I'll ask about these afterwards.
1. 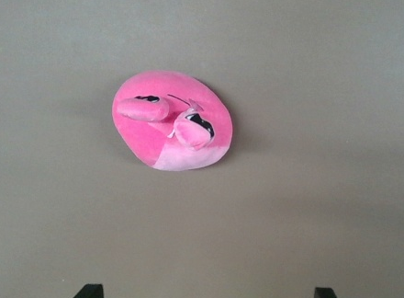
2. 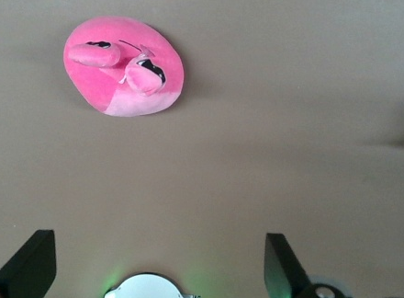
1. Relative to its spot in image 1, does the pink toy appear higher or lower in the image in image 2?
higher
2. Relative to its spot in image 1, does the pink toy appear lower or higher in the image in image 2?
higher
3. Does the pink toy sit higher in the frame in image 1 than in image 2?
no
